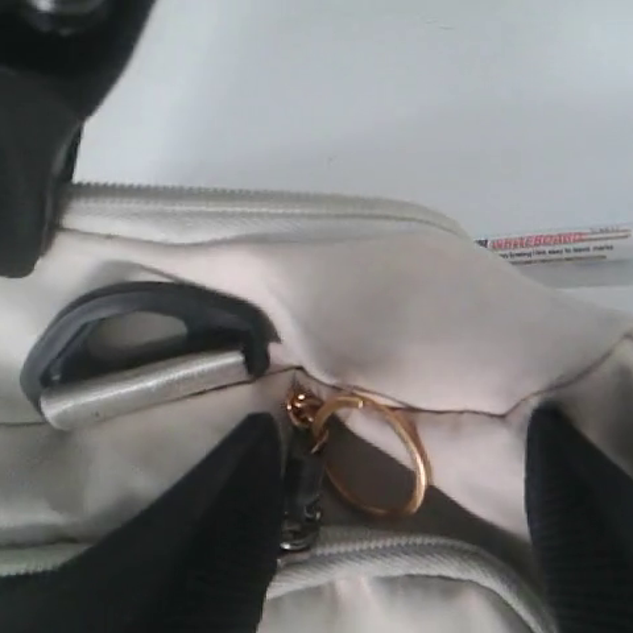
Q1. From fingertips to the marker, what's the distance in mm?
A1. 194 millimetres

